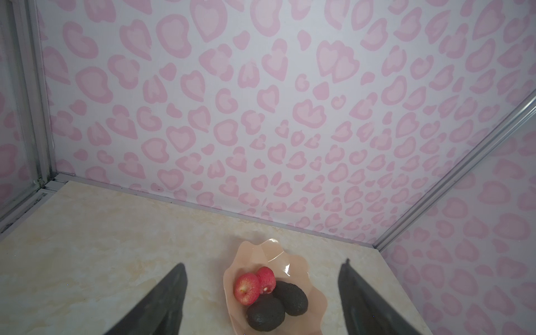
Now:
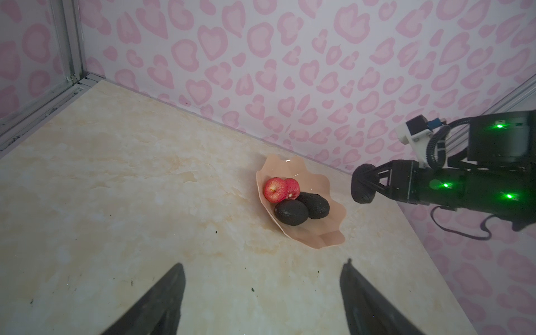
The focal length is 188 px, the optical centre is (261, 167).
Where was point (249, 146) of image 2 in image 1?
[224, 228]
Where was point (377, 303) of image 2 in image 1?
on the gripper
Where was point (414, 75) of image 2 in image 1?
[375, 147]
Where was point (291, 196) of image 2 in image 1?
[266, 290]
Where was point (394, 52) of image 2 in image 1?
[353, 131]
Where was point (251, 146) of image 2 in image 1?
[226, 228]
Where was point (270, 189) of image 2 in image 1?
[240, 290]
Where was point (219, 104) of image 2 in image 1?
[192, 187]
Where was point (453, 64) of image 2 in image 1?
[408, 136]
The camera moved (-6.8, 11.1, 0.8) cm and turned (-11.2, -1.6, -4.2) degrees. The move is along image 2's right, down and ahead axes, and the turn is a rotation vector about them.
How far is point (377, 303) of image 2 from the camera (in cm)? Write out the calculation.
Same point in image 1: it moves with the camera, so can't triangulate
Depth by eye ≈ 6.7 cm
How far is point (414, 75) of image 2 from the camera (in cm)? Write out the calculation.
Same point in image 1: (375, 147)
Lens distortion: small, but non-square pixels can throw off triangulation
Depth by eye ≈ 55.8 cm
